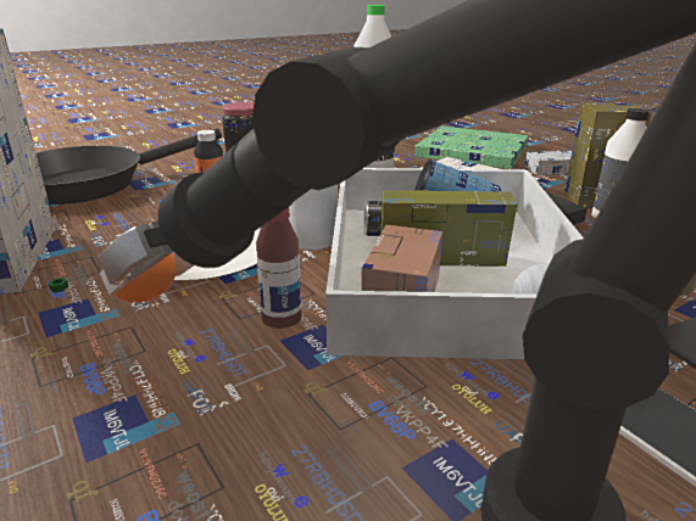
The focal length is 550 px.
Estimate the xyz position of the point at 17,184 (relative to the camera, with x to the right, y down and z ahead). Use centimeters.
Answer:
(-43.3, -10.1, 71.6)

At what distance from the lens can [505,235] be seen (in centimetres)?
71.7

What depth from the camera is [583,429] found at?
1.046 ft

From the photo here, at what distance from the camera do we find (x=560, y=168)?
109.4cm

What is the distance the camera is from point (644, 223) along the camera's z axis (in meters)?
0.258

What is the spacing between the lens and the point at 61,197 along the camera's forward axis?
93.7cm

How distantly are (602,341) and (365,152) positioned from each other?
15.7cm

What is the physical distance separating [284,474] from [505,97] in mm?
328

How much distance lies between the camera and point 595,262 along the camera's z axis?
0.925 ft

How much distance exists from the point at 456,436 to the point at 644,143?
0.994 ft

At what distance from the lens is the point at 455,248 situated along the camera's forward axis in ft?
2.396

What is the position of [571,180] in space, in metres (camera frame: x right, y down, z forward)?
(0.396, -0.142, 0.964)

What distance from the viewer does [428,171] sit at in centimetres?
82.2
